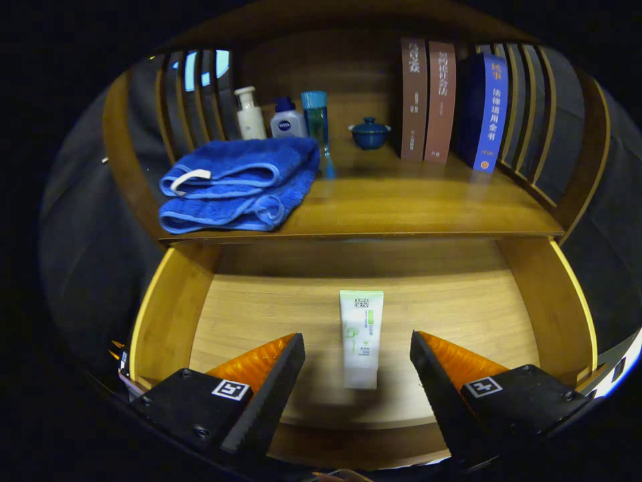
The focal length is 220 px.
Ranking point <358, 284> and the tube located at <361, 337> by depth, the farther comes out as point <358, 284>.
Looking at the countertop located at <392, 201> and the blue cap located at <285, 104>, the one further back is the blue cap.
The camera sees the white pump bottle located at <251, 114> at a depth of 310 millimeters.
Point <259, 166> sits 206 millimeters from the camera.
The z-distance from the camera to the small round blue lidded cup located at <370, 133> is 317 millimeters.
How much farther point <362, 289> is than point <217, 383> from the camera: 209 millimeters.
